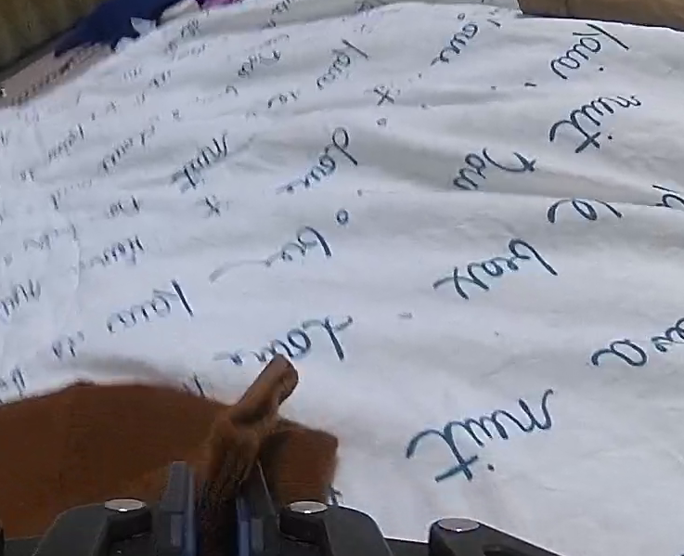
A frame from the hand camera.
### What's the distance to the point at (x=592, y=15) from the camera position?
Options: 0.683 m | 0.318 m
0.318 m

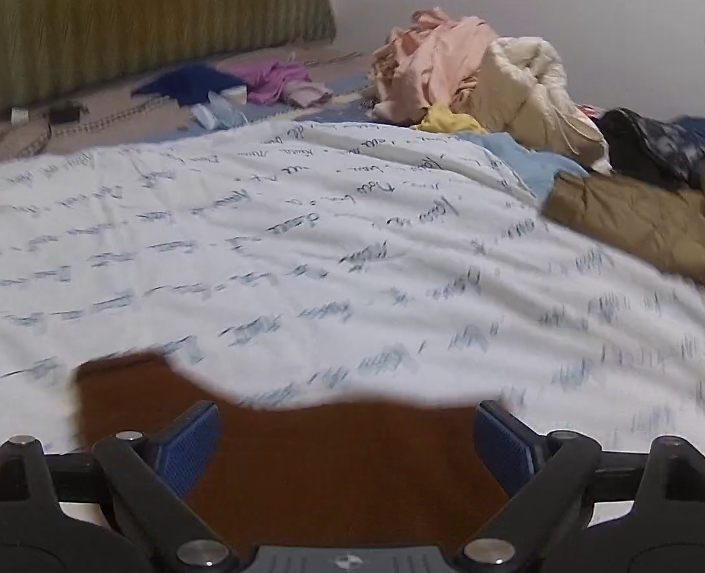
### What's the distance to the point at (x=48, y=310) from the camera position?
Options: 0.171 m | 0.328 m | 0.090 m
0.328 m

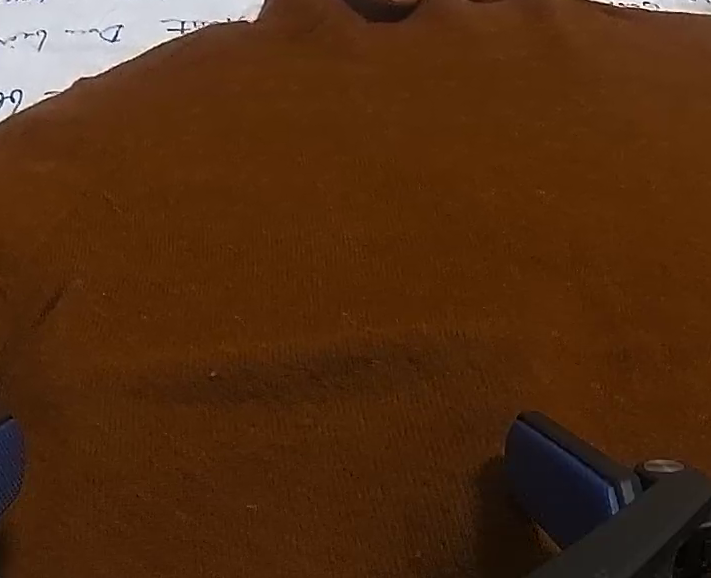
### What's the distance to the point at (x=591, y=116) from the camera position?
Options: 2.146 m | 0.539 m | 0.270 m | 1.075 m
0.270 m

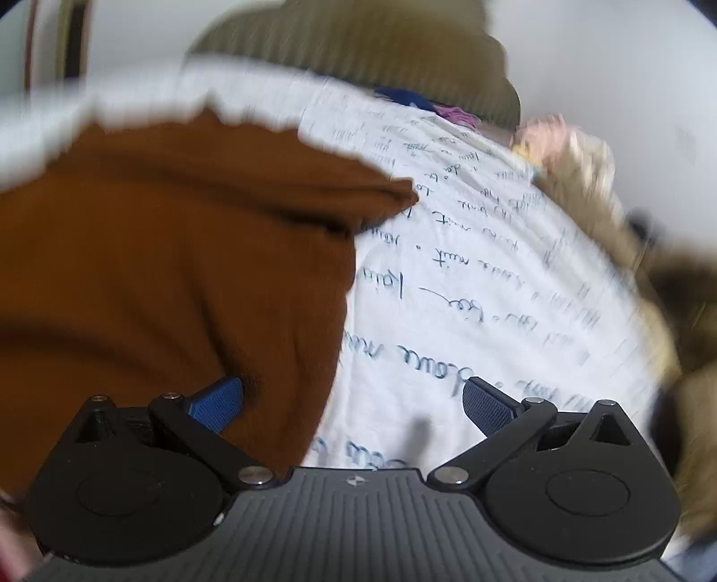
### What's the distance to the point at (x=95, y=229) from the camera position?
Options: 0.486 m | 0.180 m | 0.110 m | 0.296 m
0.180 m

